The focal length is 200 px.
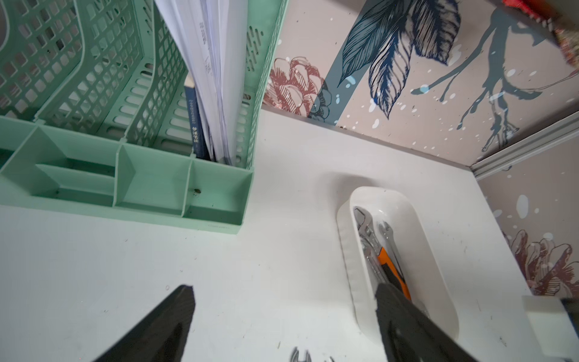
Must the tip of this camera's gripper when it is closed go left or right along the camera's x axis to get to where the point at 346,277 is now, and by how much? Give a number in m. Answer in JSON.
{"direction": "right", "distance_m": 0.109}

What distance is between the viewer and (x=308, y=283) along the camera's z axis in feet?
1.105

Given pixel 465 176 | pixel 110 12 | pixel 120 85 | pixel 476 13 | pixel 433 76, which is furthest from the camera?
pixel 465 176

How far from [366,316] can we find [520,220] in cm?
67.0

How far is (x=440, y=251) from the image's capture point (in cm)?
47.4

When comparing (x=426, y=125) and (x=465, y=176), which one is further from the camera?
(x=465, y=176)

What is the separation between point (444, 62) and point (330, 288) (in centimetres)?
52.9

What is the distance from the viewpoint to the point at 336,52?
0.445 metres

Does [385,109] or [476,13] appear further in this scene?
[385,109]

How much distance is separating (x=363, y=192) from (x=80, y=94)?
1.564 feet

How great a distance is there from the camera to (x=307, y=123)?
52.0cm

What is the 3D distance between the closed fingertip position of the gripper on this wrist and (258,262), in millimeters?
247

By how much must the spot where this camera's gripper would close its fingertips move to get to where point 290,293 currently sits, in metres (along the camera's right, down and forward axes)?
(0.007, 0.122, 0.226)

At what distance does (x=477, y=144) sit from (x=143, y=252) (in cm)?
93.9

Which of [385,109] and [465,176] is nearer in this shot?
[385,109]

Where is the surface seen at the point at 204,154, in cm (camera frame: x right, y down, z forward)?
(-11.7, -2.9, 29.3)

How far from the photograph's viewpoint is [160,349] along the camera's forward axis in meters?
0.072

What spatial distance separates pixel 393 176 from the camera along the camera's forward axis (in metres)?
0.540

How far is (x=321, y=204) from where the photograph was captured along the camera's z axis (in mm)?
418

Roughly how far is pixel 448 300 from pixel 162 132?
558 millimetres

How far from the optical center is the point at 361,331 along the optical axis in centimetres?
33.1

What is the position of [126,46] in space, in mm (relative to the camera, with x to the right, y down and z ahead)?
(-284, -219, 363)

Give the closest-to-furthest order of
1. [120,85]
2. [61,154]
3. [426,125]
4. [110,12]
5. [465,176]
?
1. [61,154]
2. [110,12]
3. [120,85]
4. [426,125]
5. [465,176]

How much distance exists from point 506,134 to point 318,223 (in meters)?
0.715

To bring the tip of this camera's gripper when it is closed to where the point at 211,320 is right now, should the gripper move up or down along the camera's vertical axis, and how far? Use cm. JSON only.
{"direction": "down", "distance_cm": 12.9}

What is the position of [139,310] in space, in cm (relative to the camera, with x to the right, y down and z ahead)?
(-18.2, 15.6, 25.2)

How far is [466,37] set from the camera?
42.4 centimetres
